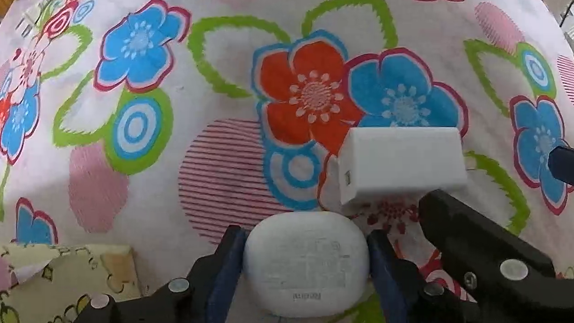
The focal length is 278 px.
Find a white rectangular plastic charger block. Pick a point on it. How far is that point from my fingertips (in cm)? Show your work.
Where the fingertips would meet: at (303, 233), depth ≈ 13.1 cm
White rectangular plastic charger block: at (402, 162), depth ≈ 9.5 cm
Ahead = object depth − fingertip depth = 9.5 − 13.1 = -3.6 cm
Right of the fingertips ≈ 3.6 cm
Down from the fingertips ≈ -3.4 cm
Total distance = √(ahead² + right² + down²) = √((-3.6)² + 3.6² + (-3.4)²) = 6.1 cm
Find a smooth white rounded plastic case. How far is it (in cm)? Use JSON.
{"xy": [306, 263], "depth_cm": 9.9}
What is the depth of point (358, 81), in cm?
14.3
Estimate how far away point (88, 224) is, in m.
0.121
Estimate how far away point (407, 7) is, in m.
0.159
